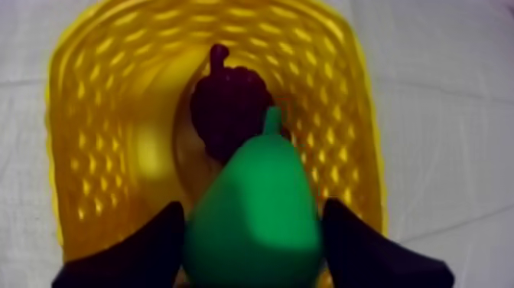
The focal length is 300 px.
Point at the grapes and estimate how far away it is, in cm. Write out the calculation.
Position in the image: (229, 103)
Endpoints: (209, 155), (245, 67)
Apparent span = √((245 - 209)² + (155 - 67)²) = 95 px
True span ≈ 6.9 cm
Distance from the camera = focal length · true span / apparent span = 300 · 6.9 / 95 = 21.8 cm
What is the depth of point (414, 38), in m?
0.316
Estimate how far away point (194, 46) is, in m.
0.219
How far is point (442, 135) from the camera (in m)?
0.314
